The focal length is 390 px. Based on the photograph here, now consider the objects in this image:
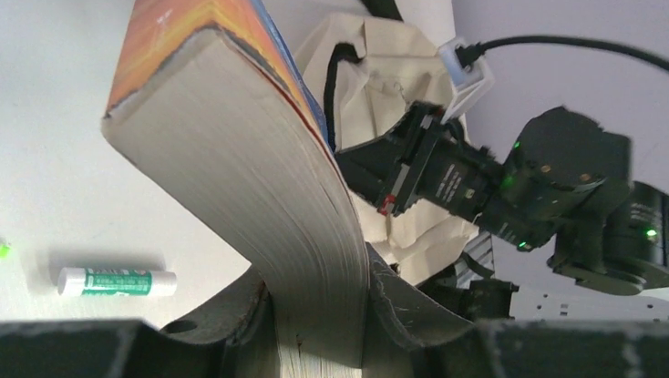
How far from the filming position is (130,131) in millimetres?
65

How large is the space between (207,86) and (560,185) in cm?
23.7

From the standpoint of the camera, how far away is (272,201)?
7.7 cm

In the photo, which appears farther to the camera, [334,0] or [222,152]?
[334,0]

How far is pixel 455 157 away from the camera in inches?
12.55

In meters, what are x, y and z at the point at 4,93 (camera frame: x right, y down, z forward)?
(-0.219, -0.063, 0.254)

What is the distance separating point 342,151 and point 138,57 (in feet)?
1.021

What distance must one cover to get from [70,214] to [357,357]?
0.263m

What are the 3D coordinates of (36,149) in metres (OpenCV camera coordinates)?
(-0.207, -0.027, 0.265)

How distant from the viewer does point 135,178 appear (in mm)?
315

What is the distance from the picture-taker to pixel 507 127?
0.821m

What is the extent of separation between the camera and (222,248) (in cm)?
37.2

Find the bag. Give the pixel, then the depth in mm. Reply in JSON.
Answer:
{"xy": [375, 63], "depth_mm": 528}

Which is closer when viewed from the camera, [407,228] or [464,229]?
[407,228]

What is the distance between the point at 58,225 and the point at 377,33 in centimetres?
43.4

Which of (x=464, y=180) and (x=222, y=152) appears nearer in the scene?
(x=222, y=152)

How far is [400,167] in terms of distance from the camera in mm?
331

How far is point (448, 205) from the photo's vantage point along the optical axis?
327 millimetres

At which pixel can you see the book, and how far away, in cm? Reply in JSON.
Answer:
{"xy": [240, 137], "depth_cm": 6.9}
